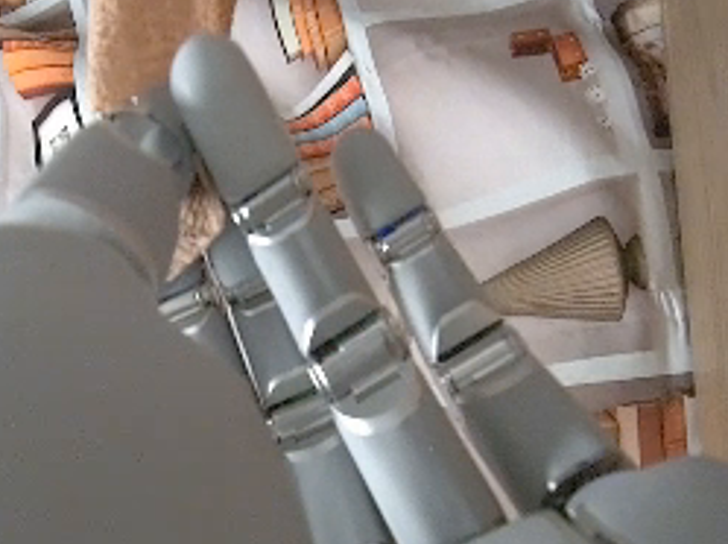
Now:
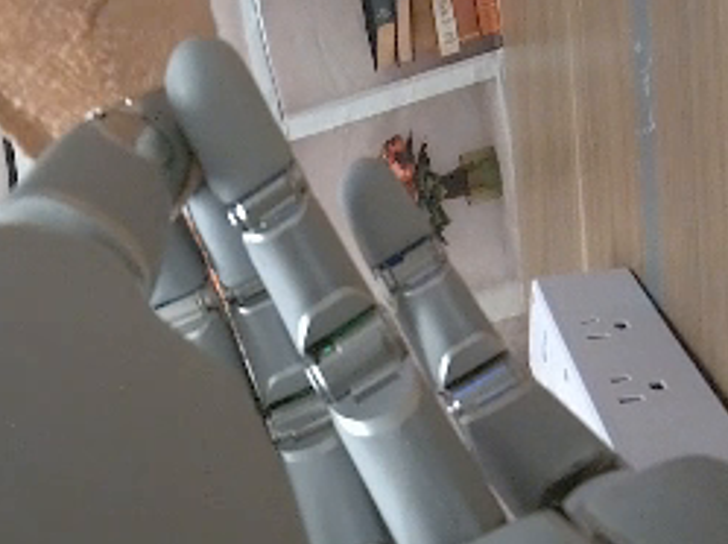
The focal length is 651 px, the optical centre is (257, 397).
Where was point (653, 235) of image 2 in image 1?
out of view
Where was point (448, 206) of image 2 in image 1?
out of view
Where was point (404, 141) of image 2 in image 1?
out of view
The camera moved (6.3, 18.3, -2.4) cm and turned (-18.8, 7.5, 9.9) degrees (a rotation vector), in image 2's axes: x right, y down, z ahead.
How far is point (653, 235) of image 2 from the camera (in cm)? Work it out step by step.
Same point in image 1: out of view, so can't triangulate
Depth by eye ≈ 30.8 cm
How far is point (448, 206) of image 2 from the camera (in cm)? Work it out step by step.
Same point in image 1: out of view, so can't triangulate
Depth by eye ≈ 56.5 cm
